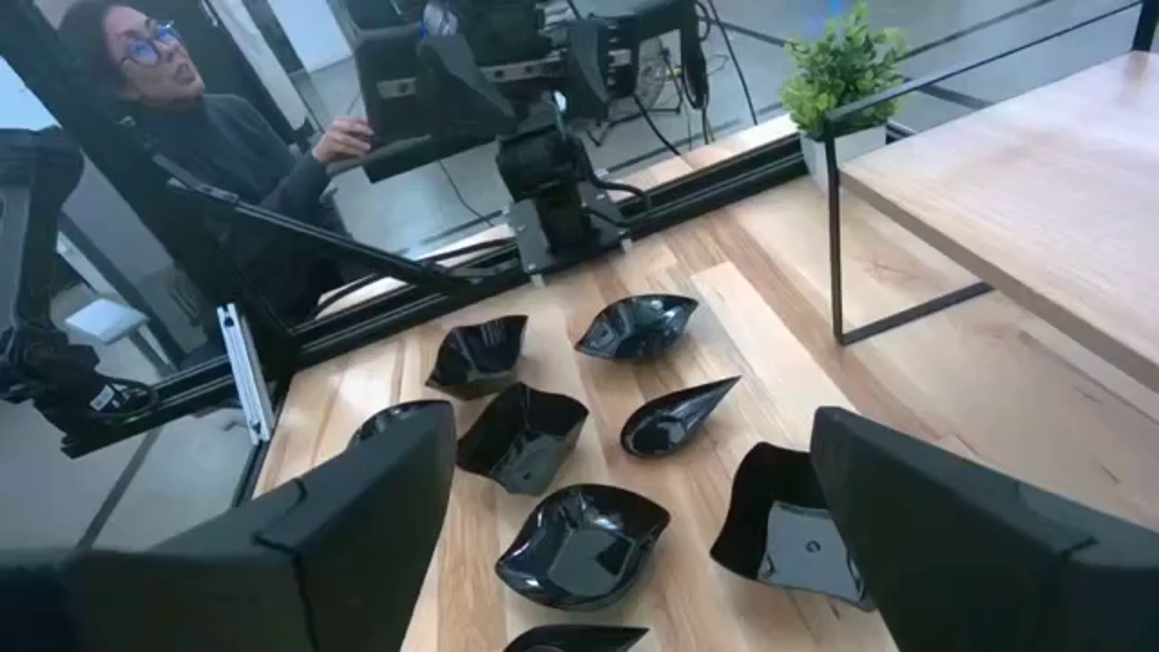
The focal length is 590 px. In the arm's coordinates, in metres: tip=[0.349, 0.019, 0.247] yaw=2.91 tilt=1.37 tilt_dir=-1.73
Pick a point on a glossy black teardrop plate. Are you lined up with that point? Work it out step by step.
Glossy black teardrop plate: pixel (569, 564)
Going straight down, the gripper lands: below the image
Offset right in the image ≈ -0.089 m
Offset up in the image ≈ 0.134 m
Image right, in the arm's axes = (cos(yaw), sin(yaw)) = (cos(2.91), sin(2.91)) = (-0.973, 0.230)
Image up, in the arm's axes = (-sin(yaw), cos(yaw)) = (-0.230, -0.973)
Move = offset right × image right + offset up × image up = -0.089 × (-0.973, 0.230) + 0.134 × (-0.230, -0.973) = (0.056, -0.151) m
Target = tip + move = (0.349, 0.019) + (0.056, -0.151) = (0.405, -0.132) m
Length of the move = √(0.056² + (-0.151)²) = 0.161 m
Lined up (within 0.02 m)? 0.161 ≥ 0.02, so no
